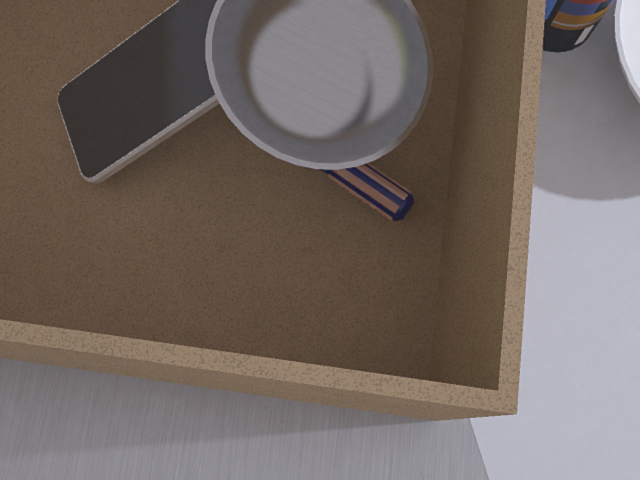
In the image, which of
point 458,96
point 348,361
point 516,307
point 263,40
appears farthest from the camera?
point 458,96

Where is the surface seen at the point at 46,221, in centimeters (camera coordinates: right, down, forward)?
(-16.3, -1.1, 43.0)

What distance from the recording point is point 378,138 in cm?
37.0

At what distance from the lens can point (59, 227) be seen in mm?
429

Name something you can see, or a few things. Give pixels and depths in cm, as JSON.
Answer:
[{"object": "bowl", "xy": [320, 76], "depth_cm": 38.2}]

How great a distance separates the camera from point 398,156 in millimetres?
442

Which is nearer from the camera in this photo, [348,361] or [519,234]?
[519,234]

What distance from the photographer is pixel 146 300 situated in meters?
0.42

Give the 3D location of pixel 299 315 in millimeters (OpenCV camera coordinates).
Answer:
(-12, 44, 417)

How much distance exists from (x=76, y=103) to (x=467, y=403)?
1.013 ft

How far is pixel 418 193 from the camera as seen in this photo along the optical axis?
1.430 feet

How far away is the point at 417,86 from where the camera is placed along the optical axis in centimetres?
37.2

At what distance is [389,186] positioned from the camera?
416 millimetres

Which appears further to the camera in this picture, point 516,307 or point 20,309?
point 20,309

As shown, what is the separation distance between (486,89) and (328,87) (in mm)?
84

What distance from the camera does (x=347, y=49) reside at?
1.274 feet

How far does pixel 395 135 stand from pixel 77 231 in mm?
200

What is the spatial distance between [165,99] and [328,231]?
0.396 ft
